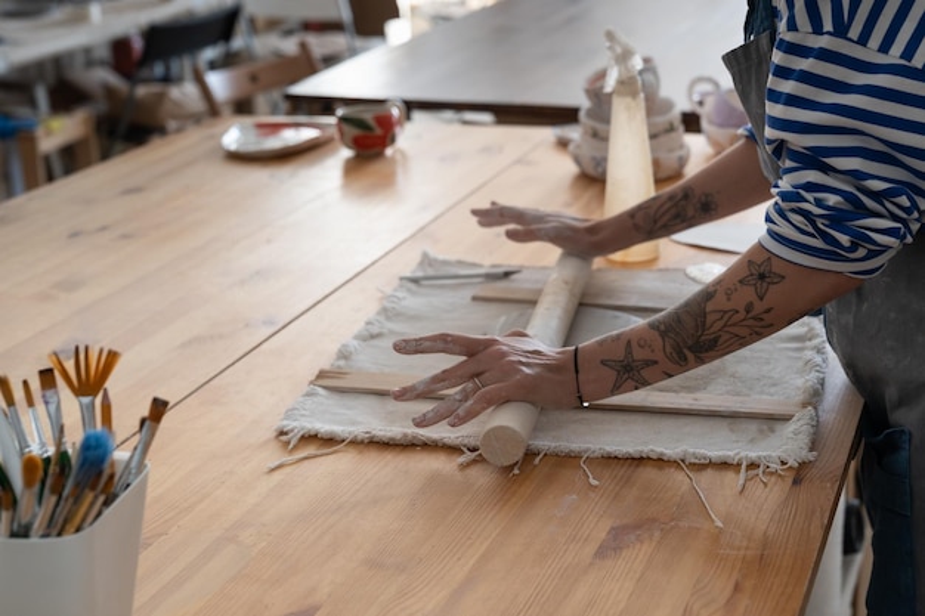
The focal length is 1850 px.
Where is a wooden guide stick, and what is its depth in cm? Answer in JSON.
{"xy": [605, 404], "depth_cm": 182.8}
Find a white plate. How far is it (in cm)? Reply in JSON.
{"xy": [274, 138], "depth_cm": 283.5}
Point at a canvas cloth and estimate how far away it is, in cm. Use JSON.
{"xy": [569, 427], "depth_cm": 180.4}
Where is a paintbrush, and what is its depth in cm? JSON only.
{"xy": [83, 473], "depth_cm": 136.0}
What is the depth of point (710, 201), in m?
2.092
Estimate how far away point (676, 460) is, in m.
1.743
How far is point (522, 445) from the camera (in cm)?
172.5
